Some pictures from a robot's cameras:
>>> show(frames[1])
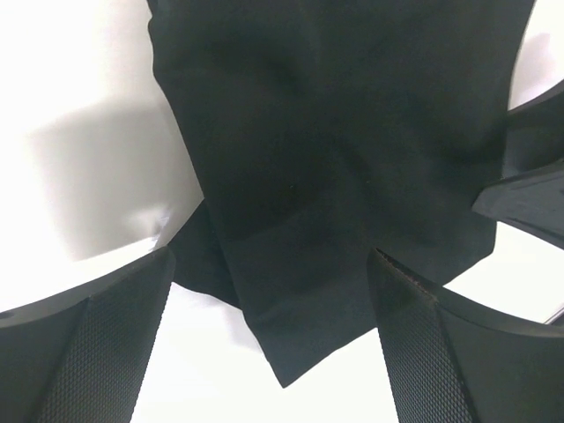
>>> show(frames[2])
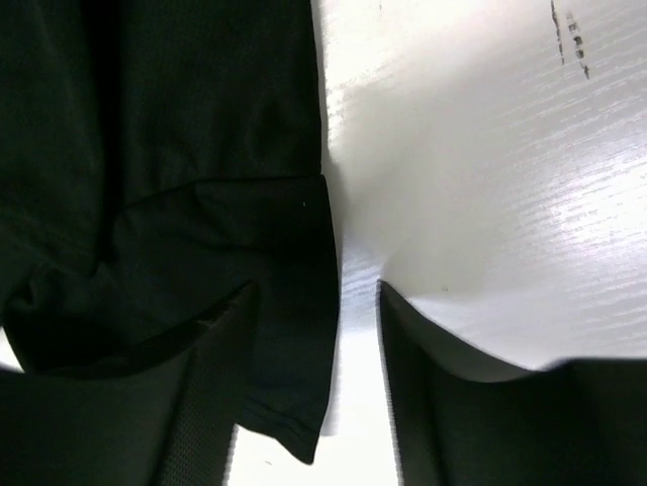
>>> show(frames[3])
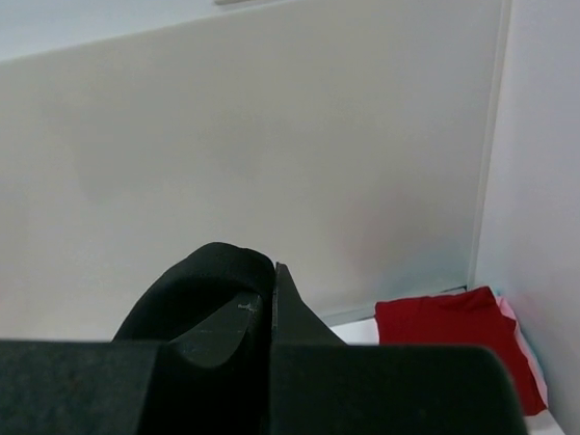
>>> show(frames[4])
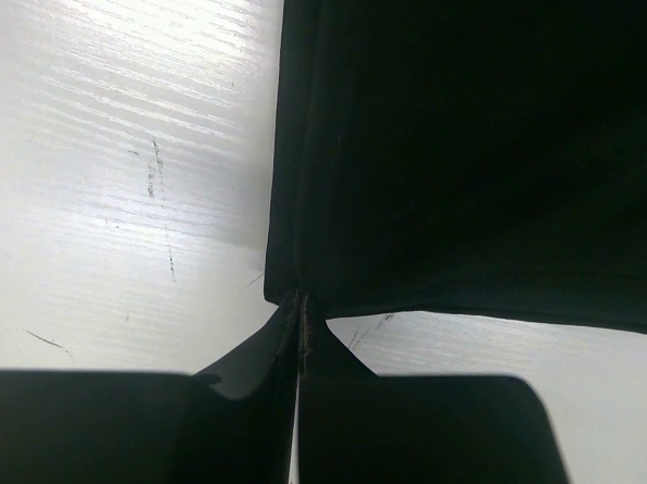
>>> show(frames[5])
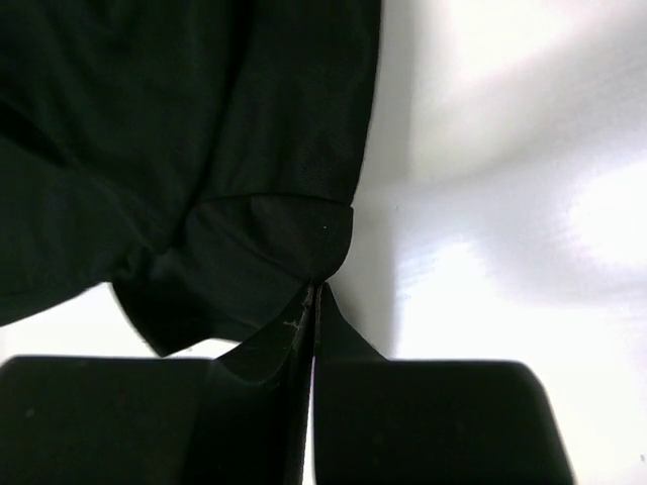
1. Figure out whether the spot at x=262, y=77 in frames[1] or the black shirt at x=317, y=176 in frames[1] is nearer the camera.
The spot at x=262, y=77 in frames[1]
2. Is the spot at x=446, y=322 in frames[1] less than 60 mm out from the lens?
No
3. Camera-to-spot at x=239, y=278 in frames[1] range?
176 mm
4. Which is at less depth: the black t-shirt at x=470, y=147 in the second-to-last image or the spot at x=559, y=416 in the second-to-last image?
The black t-shirt at x=470, y=147 in the second-to-last image
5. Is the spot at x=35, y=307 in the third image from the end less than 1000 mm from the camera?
Yes
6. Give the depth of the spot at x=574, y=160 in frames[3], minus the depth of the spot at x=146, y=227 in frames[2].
306 mm
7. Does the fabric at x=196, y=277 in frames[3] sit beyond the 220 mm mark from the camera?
No
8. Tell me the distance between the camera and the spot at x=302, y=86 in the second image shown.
122 mm
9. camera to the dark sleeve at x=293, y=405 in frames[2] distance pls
187 mm
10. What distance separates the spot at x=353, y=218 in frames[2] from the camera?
141 mm
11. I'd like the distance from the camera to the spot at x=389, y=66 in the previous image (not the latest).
133 mm
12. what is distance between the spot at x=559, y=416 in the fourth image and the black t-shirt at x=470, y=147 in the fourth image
156 mm
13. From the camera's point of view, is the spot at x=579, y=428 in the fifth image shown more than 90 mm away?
Yes
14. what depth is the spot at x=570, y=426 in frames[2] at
33 mm
